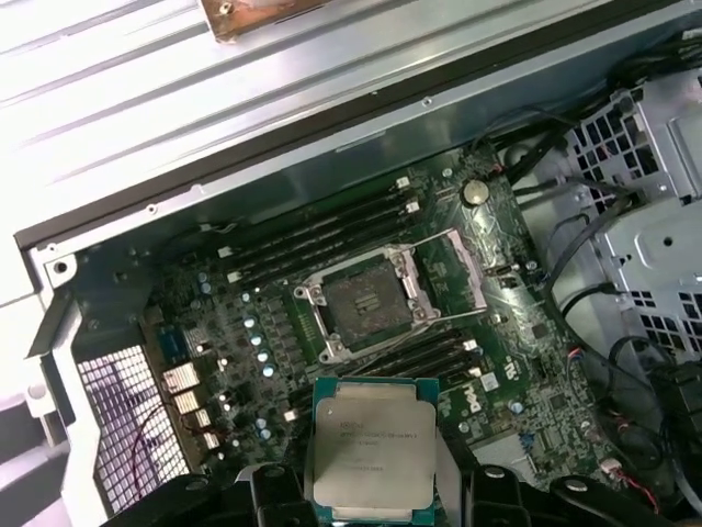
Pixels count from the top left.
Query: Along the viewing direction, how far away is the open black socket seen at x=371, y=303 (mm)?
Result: 347
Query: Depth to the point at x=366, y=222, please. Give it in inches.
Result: 13.7
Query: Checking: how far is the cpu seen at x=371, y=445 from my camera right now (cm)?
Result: 15.2
